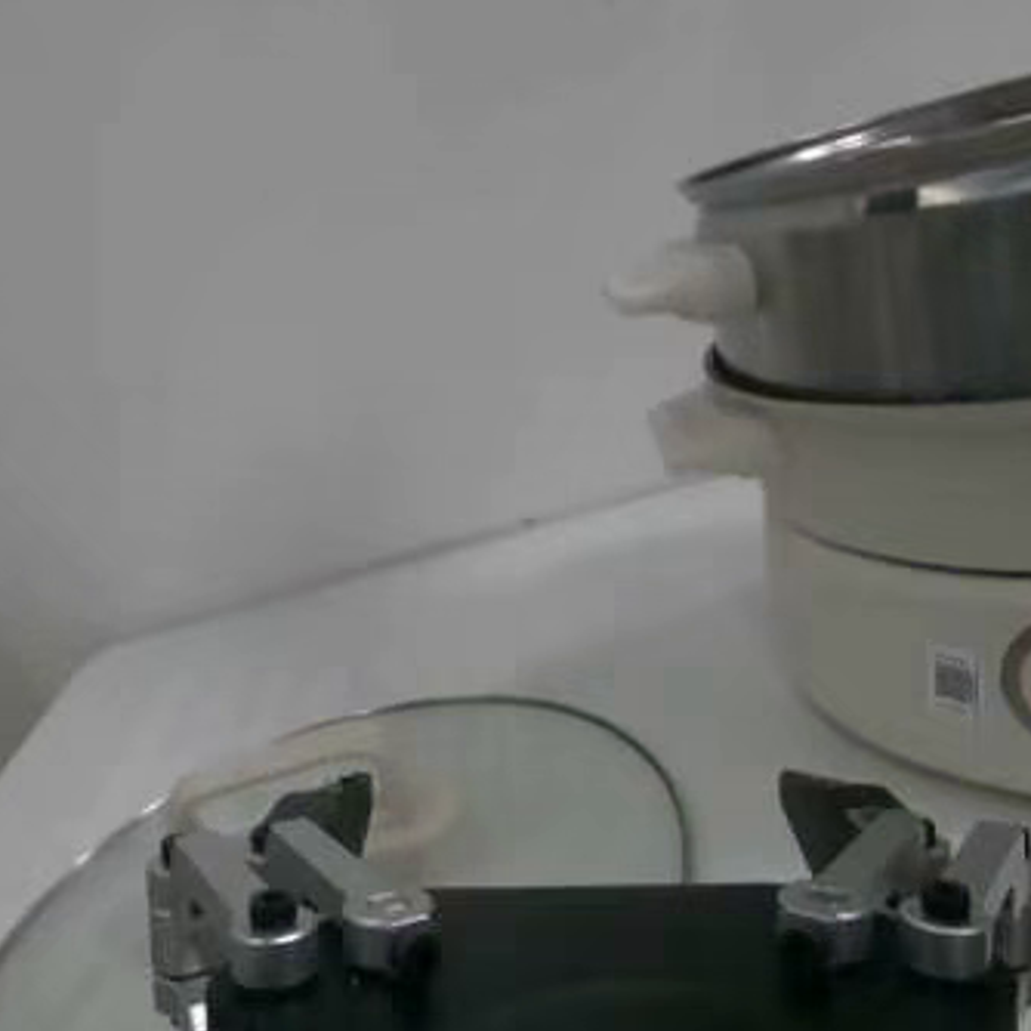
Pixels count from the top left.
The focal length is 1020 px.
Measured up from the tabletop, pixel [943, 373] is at 0.158 meters.
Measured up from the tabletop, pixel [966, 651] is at 0.065 meters.
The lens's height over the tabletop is 0.242 meters.
